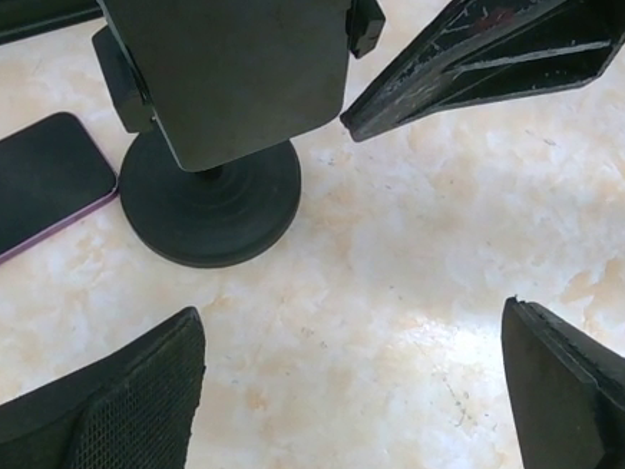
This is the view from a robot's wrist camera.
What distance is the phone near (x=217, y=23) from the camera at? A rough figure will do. 18 cm.
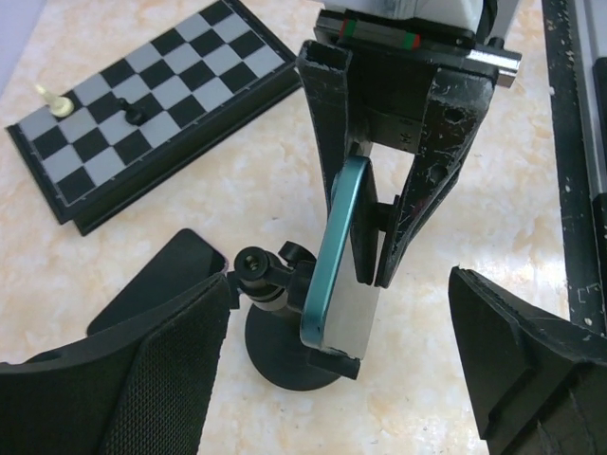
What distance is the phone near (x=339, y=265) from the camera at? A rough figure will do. 14 cm.
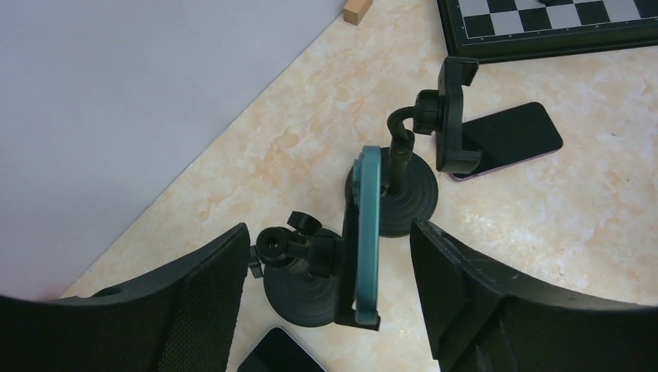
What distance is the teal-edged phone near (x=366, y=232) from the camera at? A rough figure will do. 12 cm.
